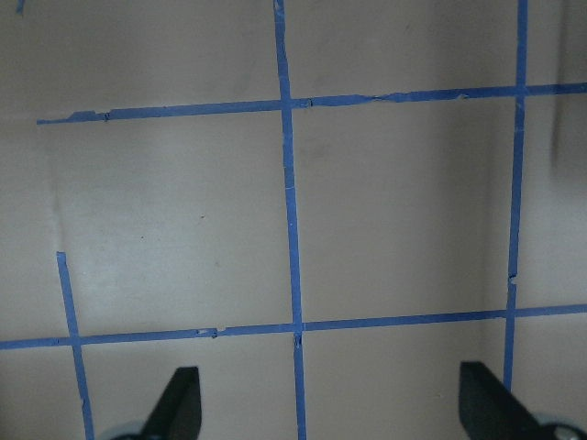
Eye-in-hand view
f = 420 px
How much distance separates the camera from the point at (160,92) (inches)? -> 16.7 inches
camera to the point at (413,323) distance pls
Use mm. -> 475 millimetres
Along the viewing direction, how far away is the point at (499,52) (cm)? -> 42.4 centimetres
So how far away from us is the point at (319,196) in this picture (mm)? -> 447 millimetres
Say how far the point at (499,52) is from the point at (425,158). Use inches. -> 5.0 inches
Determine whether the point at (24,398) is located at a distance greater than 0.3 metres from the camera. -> Yes
